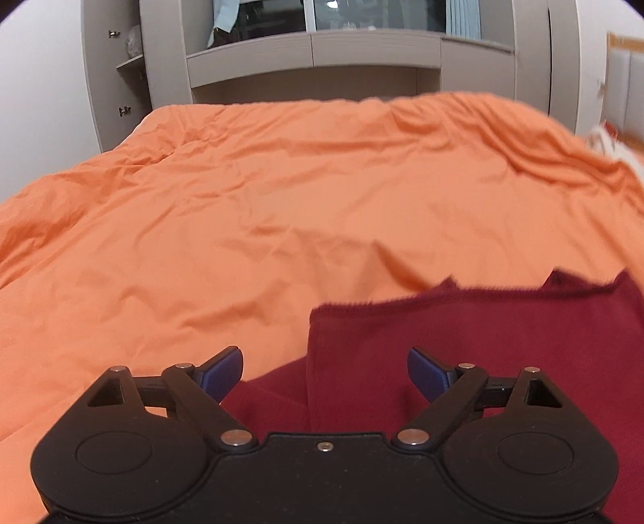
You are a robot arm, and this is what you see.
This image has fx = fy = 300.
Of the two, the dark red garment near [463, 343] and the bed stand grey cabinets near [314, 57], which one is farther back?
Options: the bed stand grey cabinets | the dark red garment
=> the bed stand grey cabinets
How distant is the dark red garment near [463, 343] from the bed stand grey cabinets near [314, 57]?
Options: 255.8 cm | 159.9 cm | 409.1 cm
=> 159.9 cm
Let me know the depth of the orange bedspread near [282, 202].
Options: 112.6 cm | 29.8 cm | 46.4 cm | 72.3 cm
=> 46.4 cm
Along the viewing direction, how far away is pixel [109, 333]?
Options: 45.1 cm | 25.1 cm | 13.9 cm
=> 25.1 cm
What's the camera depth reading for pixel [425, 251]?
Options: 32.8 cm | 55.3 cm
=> 32.8 cm
